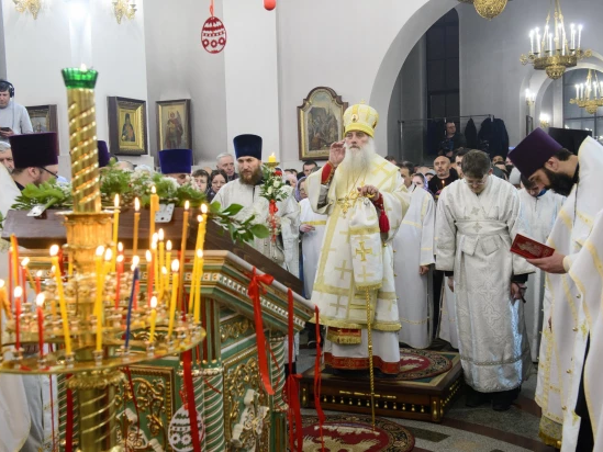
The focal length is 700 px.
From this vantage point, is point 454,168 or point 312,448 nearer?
point 312,448

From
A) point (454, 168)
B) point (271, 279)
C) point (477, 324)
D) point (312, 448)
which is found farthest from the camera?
point (454, 168)

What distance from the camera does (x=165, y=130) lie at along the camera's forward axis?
1321 cm

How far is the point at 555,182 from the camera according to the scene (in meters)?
3.90

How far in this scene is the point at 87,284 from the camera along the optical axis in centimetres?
133

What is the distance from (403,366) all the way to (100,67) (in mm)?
6690

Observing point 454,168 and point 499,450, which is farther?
point 454,168

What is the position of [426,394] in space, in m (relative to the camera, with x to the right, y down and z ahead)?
(0.84, 1.13, 4.70)

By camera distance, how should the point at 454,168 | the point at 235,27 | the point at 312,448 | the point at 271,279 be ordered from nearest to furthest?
the point at 271,279
the point at 312,448
the point at 454,168
the point at 235,27

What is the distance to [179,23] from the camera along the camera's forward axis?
13.2 metres

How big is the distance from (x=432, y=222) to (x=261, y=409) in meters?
4.17

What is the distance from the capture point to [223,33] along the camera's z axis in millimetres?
9717

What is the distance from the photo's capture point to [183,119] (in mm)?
13090

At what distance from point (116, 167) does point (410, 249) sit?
15.1 ft

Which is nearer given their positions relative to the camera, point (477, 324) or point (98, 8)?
point (477, 324)

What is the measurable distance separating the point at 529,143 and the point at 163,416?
2.67 meters

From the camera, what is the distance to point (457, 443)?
431cm

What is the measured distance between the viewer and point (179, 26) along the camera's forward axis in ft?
43.4

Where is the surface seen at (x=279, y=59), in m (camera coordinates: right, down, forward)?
(-0.38, -2.85, 12.03)

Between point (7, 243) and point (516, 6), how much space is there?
54.1 feet

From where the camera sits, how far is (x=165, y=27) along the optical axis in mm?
13217

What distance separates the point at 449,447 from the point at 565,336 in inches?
40.1

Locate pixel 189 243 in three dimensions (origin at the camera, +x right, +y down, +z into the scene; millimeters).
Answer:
(-327, 50, 2049)
